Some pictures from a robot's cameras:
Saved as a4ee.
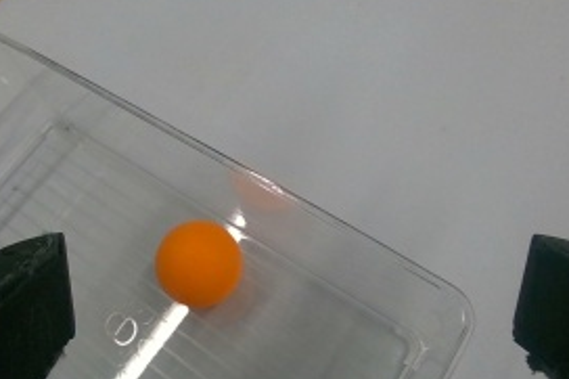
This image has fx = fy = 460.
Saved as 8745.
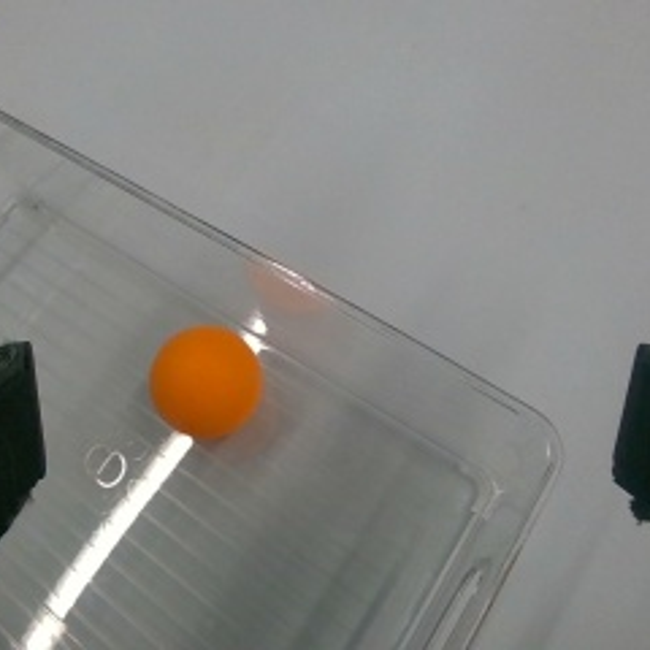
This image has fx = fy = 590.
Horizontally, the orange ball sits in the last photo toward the left.
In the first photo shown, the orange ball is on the left.
